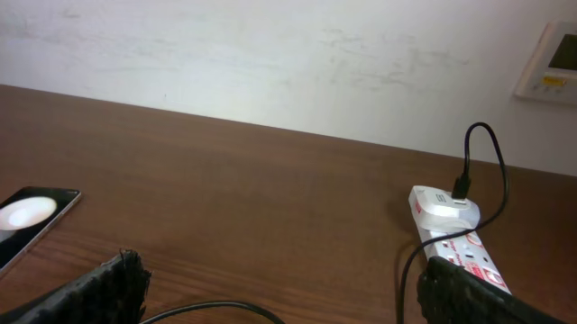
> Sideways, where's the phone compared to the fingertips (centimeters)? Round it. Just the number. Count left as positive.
30
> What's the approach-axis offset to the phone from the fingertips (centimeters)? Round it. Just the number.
21
